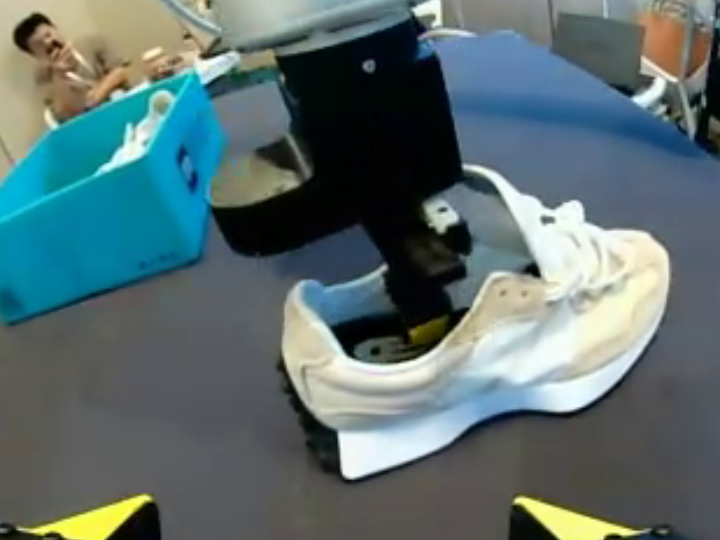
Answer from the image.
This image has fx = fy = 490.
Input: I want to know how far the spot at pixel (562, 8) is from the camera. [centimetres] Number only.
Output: 196.5
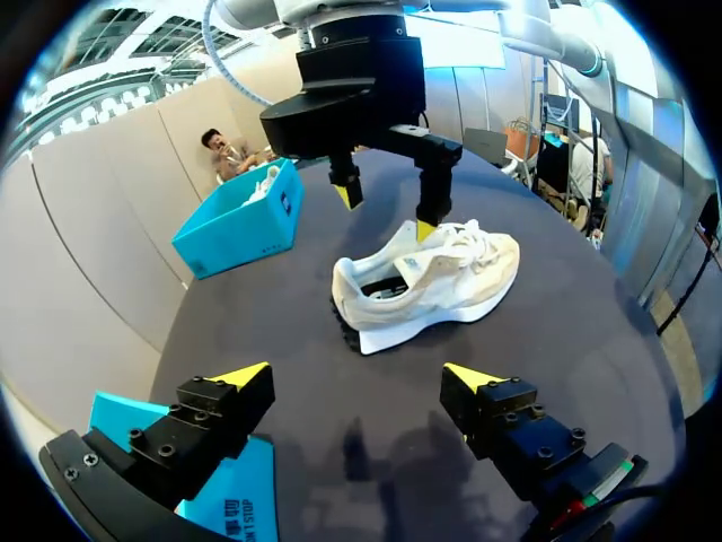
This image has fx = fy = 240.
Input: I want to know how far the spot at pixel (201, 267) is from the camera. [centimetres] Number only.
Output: 52.5
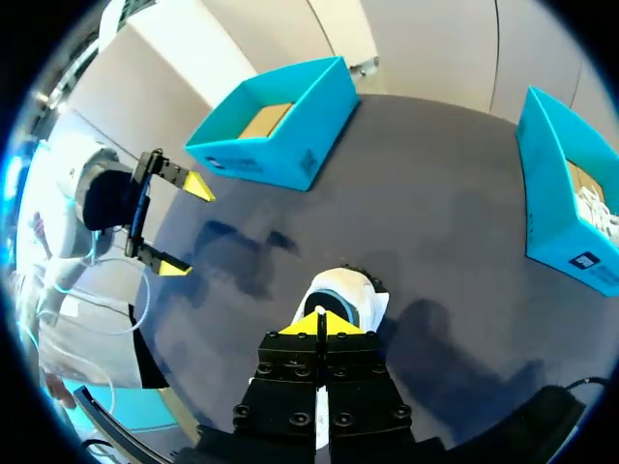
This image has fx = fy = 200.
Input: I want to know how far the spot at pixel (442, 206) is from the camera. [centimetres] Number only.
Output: 27.9
